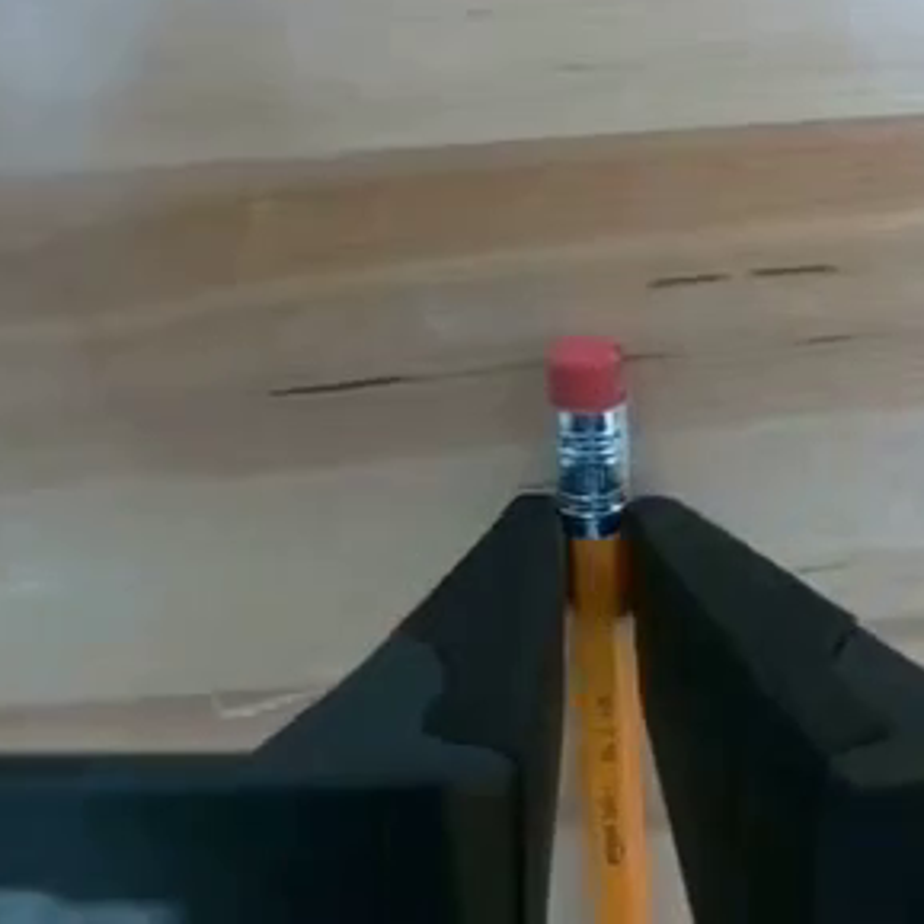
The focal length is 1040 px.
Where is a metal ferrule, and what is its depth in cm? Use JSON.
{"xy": [589, 430], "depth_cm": 9.9}
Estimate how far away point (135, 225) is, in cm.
10.1
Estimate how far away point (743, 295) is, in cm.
9.6
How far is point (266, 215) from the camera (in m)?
0.099
